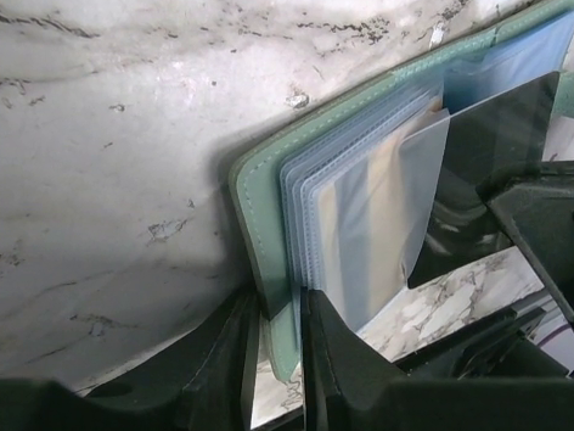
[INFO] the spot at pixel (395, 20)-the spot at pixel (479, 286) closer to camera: spot at pixel (395, 20)
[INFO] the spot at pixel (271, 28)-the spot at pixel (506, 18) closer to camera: spot at pixel (271, 28)
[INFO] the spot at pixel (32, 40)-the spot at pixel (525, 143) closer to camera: spot at pixel (32, 40)
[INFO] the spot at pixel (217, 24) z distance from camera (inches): 3.8
